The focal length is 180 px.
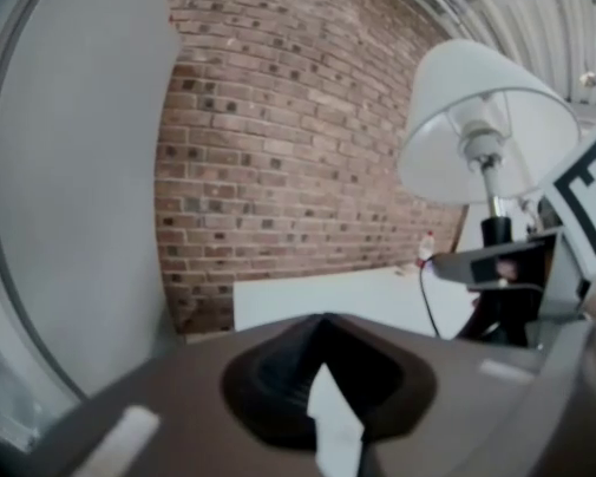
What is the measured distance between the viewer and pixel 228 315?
791 millimetres

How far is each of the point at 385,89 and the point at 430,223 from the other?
93.4 cm

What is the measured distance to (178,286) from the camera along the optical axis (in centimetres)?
66.8

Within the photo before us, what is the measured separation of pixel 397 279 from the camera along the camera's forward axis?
72.5cm

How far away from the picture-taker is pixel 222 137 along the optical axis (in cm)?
53.7

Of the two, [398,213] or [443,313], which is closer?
[443,313]

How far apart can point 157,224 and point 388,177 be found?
103.8 cm

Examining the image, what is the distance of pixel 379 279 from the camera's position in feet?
2.35

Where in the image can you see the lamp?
[478, 118]

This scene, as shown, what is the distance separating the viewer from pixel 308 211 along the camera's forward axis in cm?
73.6

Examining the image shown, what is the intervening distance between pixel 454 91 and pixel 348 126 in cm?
68.9

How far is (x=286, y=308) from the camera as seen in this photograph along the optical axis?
0.50 metres

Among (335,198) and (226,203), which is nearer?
(226,203)

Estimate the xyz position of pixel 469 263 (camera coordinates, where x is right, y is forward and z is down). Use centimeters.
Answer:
(13.6, 10.5, 2.3)

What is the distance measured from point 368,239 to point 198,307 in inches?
34.95

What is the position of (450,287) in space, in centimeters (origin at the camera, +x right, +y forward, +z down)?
(73.1, 67.6, 25.5)

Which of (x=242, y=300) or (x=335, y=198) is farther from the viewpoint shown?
(x=335, y=198)

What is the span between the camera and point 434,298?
59.8 cm
